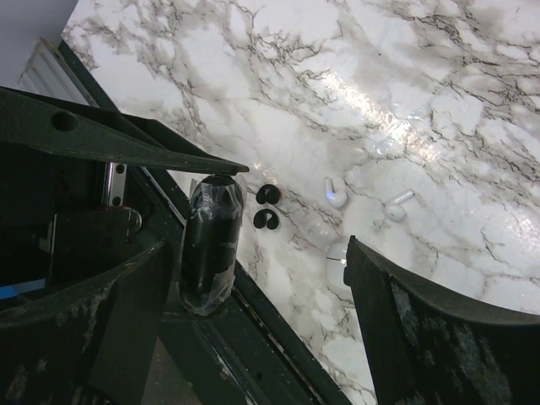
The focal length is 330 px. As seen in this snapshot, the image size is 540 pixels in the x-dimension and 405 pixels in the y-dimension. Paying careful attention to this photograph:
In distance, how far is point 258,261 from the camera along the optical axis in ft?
1.20

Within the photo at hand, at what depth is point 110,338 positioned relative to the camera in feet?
0.30

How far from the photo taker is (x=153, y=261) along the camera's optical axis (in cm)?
12.4

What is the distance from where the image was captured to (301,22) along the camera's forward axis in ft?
1.14

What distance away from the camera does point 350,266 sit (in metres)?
0.14

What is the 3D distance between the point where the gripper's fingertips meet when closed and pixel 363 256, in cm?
4.7

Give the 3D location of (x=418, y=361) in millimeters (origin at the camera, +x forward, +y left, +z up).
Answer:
(77, -34, -37)

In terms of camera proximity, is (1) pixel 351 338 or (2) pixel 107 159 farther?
(1) pixel 351 338

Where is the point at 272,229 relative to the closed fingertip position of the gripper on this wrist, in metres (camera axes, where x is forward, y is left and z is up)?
(0.204, -0.006, -0.008)

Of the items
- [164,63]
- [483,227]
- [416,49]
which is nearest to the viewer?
[483,227]

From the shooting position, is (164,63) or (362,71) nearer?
(362,71)

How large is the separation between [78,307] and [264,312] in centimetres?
30.5

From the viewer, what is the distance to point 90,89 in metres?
0.50

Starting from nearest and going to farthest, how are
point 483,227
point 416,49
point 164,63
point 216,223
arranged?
1. point 216,223
2. point 483,227
3. point 416,49
4. point 164,63

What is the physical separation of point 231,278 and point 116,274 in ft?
0.19

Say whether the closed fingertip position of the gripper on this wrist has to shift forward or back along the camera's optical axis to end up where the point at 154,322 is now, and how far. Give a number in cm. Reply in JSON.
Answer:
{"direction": "back", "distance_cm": 2.4}

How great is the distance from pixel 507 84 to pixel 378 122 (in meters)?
0.10

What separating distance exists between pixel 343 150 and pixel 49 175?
248mm

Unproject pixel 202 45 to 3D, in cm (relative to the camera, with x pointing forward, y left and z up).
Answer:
(40.5, 8.5, 19.5)

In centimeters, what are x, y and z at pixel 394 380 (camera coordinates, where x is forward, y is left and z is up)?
(9.3, -3.5, -5.0)

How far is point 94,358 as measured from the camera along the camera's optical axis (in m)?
0.08

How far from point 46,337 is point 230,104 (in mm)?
351

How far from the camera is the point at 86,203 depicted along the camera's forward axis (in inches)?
7.62

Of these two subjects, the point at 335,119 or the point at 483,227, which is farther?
the point at 335,119

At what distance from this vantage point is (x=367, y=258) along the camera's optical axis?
118 millimetres

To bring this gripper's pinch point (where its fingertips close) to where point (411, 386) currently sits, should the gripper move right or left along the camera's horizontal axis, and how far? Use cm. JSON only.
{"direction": "right", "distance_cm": 4.1}

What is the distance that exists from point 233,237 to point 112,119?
94 millimetres
